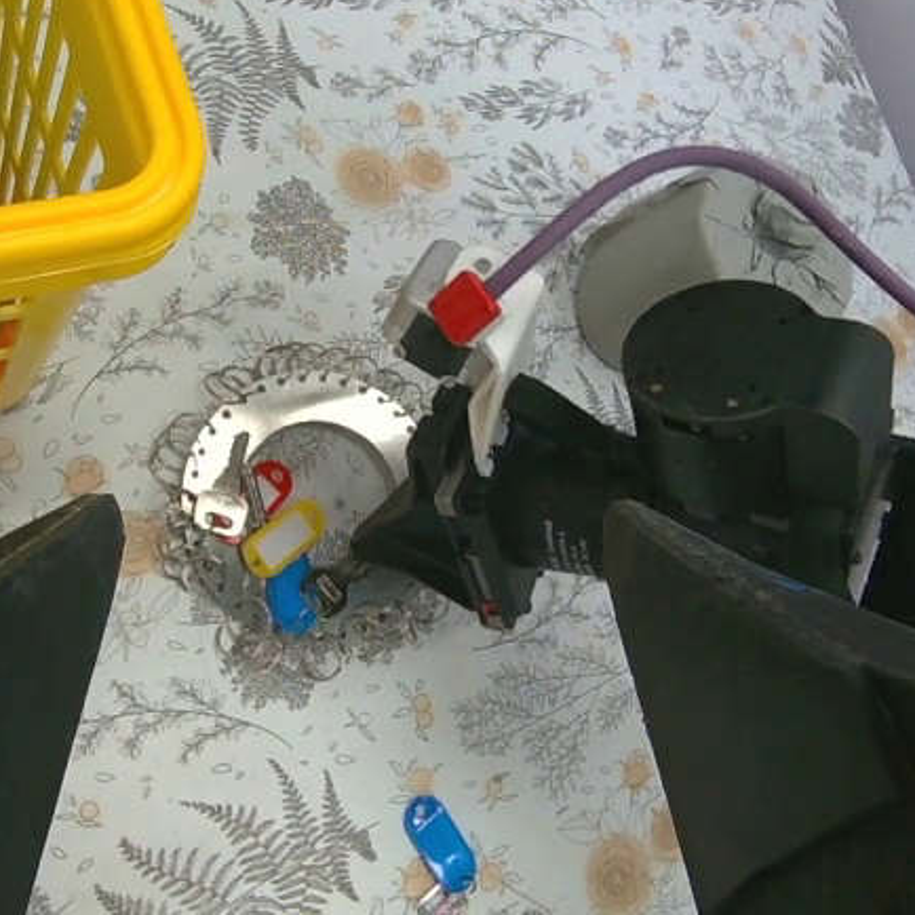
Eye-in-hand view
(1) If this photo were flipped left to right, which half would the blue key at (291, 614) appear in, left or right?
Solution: right
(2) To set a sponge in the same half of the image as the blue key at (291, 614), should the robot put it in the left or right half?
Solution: left
